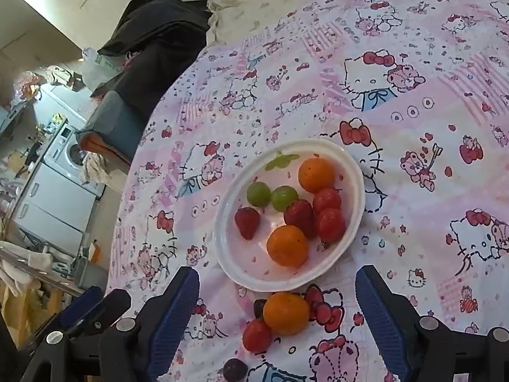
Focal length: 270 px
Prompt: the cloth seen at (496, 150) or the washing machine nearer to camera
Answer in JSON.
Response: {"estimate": "cloth"}

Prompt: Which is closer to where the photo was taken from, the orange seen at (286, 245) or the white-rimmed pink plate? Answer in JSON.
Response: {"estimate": "orange"}

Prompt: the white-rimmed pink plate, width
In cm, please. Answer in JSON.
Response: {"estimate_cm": 19.5}

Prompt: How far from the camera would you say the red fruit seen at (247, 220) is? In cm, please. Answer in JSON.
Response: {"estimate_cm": 33.3}

